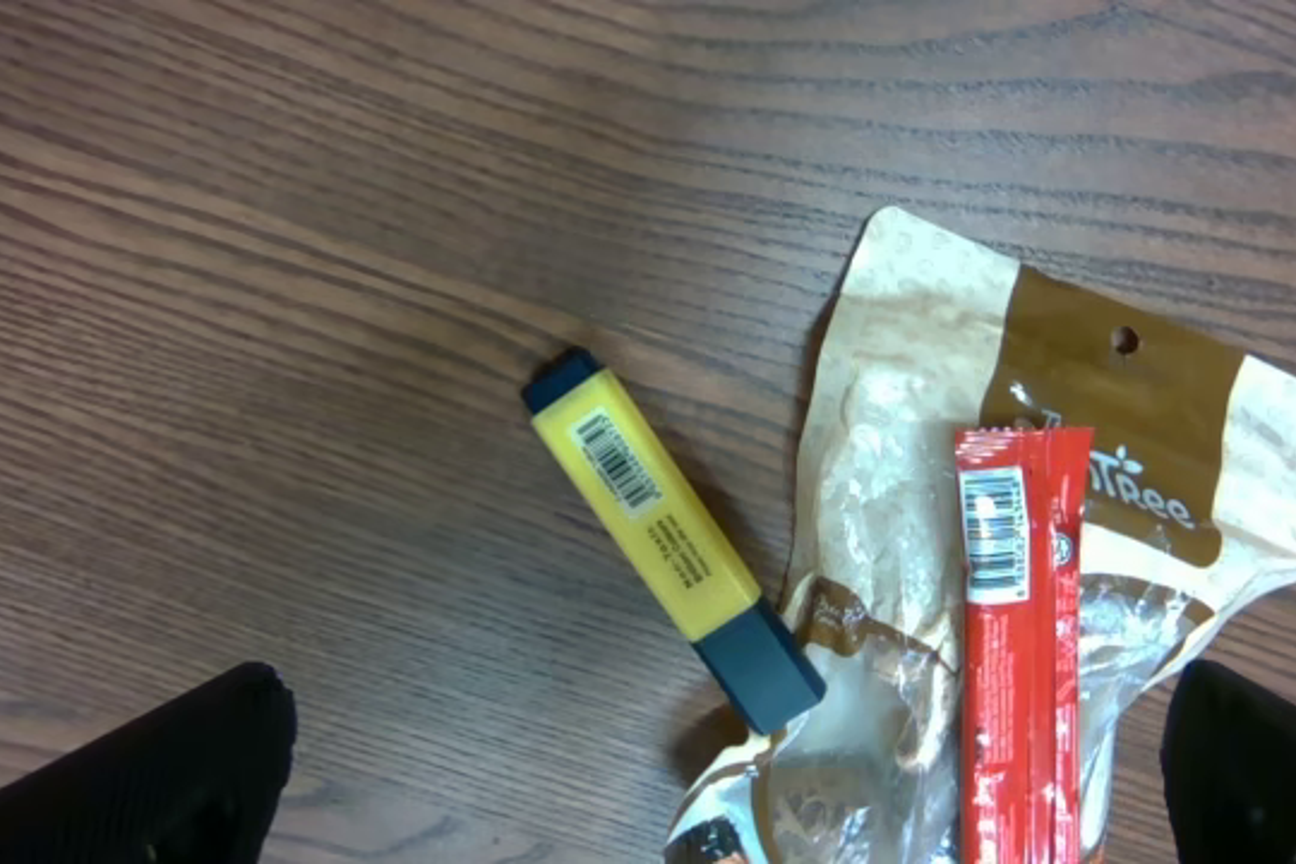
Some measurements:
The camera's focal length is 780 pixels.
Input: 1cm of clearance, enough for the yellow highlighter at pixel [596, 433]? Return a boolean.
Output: false
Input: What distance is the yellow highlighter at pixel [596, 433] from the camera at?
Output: I'd estimate 20.4cm.
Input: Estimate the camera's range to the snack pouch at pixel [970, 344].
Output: It's about 20.2cm away.
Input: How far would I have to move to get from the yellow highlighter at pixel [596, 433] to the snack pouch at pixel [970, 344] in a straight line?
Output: Around 10.0cm, point to point.
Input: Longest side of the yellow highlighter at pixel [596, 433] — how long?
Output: Around 11.6cm, longest side.
